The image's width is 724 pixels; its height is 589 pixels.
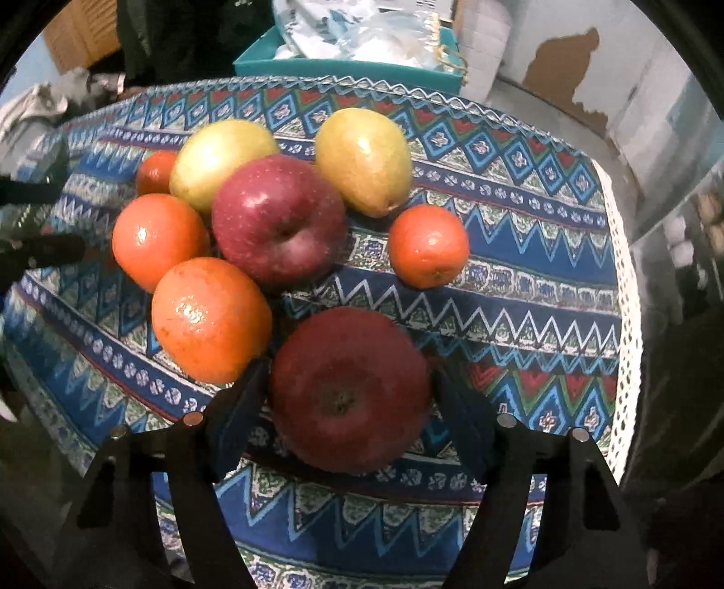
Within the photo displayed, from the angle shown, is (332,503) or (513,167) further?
(513,167)

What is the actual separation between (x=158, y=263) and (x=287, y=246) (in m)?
0.070

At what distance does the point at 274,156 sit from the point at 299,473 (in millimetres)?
162

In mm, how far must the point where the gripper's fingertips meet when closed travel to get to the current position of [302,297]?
58

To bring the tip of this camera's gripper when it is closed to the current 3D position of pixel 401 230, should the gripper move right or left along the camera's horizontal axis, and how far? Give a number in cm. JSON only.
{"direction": "right", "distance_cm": 2.6}

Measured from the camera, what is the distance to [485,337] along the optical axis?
15.1cm

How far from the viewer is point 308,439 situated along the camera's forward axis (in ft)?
0.290

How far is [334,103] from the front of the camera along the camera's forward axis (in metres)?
0.212

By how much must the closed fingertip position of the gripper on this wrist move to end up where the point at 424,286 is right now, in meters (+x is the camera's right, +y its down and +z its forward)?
(0.040, -0.040, 0.023)

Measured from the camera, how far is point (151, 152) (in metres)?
0.209

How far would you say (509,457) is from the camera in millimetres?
56

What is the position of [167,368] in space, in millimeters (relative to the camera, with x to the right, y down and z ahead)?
(-114, 47, 142)

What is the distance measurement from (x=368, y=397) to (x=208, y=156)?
0.510 ft

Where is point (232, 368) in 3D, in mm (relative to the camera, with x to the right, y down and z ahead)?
(-49, 31, 106)

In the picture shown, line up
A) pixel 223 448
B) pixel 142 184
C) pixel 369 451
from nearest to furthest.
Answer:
pixel 223 448, pixel 369 451, pixel 142 184

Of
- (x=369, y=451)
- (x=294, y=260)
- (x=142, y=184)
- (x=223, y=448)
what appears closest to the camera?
(x=223, y=448)

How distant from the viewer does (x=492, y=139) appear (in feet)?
0.635

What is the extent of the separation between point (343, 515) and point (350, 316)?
105 millimetres

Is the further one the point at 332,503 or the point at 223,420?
the point at 332,503

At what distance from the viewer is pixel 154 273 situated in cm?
12.0

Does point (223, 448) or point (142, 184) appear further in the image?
point (142, 184)

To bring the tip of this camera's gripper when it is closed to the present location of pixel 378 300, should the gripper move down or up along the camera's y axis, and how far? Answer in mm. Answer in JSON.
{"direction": "up", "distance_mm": 32}

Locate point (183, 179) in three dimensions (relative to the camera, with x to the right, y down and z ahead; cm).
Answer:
(-10.4, -7.0, 14.1)

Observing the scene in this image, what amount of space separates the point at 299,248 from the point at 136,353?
0.440ft

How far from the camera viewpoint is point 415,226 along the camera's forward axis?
13.9 centimetres

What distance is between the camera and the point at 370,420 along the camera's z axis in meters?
0.087

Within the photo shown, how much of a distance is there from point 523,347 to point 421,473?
95 millimetres
